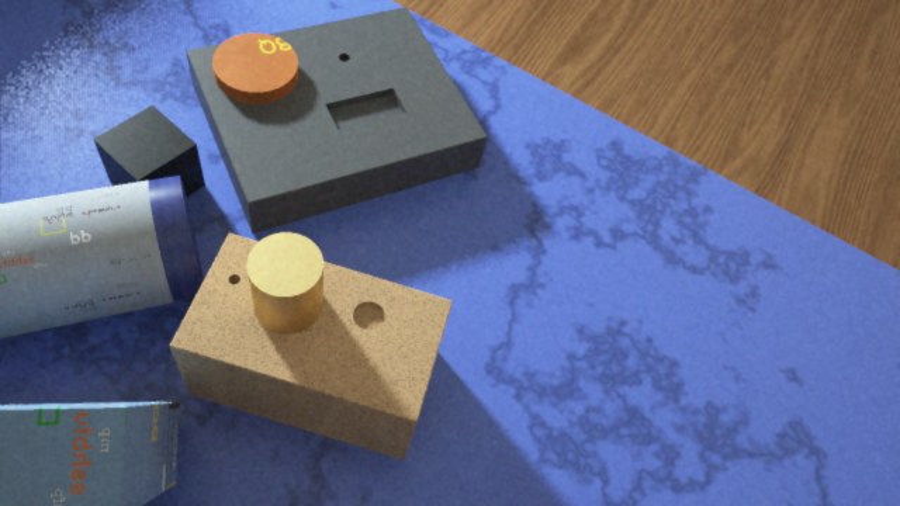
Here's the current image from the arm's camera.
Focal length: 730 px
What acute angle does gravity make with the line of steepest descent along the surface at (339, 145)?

90 degrees

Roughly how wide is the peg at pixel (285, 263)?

31 millimeters

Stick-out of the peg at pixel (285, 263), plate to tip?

35 millimeters

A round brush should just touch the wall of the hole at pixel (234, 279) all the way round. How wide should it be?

5 millimeters

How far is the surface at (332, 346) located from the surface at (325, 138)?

147 millimeters

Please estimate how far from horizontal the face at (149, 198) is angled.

9 degrees

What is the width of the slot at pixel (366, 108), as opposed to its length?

21 millimeters

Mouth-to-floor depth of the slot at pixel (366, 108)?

6 millimeters

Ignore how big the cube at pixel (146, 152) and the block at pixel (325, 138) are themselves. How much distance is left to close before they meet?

15 millimeters

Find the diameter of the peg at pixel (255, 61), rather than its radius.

49 millimeters

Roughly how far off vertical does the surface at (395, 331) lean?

90 degrees

